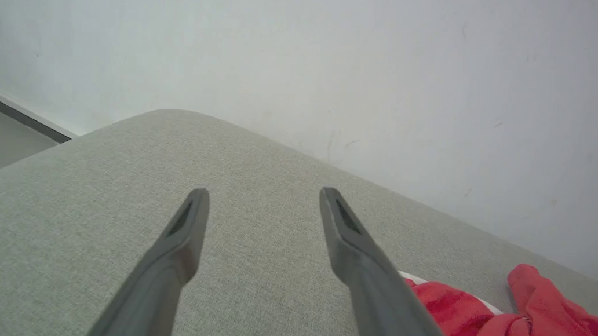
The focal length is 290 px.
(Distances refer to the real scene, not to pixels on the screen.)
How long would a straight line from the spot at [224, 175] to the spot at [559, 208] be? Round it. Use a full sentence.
The vector from the spot at [224, 175] to the spot at [559, 208] has a length of 56 cm.
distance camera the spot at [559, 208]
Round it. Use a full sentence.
The range from the camera to the spot at [559, 208] is 51 cm.
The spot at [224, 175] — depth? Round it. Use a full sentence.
The spot at [224, 175] is at a depth of 32 cm.
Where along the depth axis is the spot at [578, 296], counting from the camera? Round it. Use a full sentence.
The camera sees the spot at [578, 296] at a depth of 33 cm.
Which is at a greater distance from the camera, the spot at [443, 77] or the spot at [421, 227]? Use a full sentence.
Between the spot at [443, 77] and the spot at [421, 227], the one lying at greater depth is the spot at [443, 77].
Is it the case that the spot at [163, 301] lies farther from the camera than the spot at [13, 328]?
no
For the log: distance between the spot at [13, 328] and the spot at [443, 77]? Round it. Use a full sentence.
The vector from the spot at [13, 328] to the spot at [443, 77] has a length of 55 cm.
